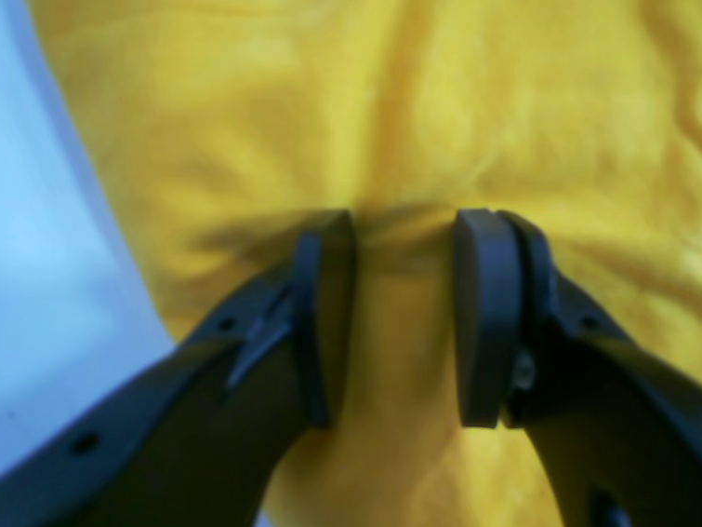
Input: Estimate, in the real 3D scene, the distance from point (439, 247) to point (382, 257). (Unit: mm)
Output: About 14 mm, straight-line.
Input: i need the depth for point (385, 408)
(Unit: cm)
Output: I'd say 11.3 cm.
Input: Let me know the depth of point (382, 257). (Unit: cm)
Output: That's 11.9 cm.
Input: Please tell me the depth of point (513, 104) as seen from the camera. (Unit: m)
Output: It's roughly 0.122 m from the lens.
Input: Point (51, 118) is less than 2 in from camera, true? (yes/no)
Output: No
